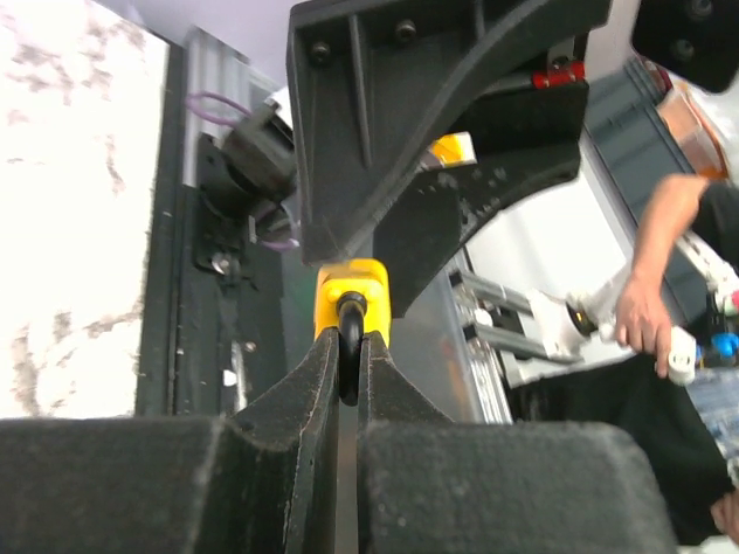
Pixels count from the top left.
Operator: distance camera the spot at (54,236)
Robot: It's about 15.9 inches away.
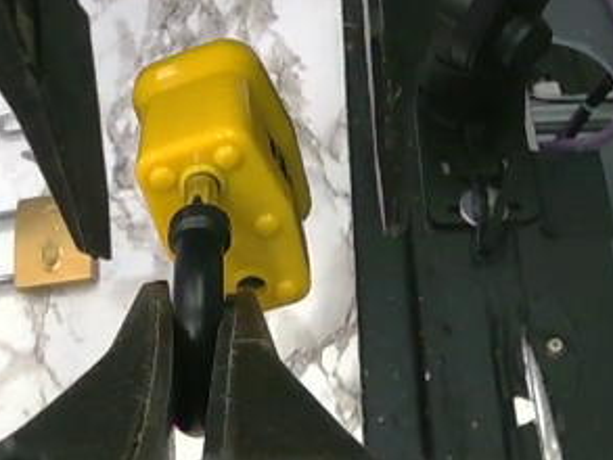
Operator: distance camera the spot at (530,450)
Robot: It's about 18.2 inches away.
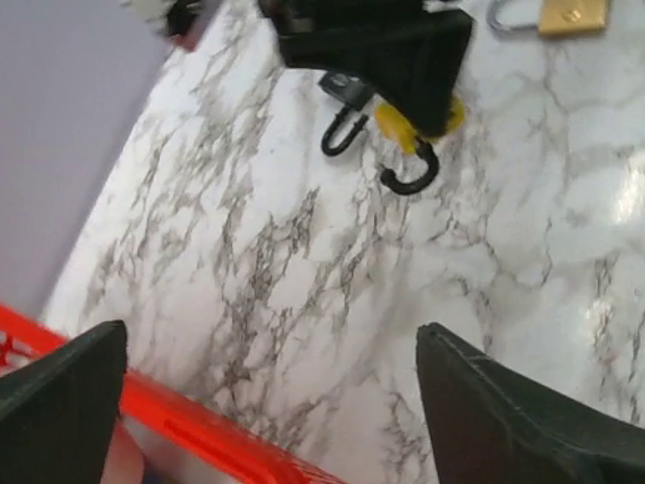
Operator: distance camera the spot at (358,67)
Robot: It's about 12.1 inches away.
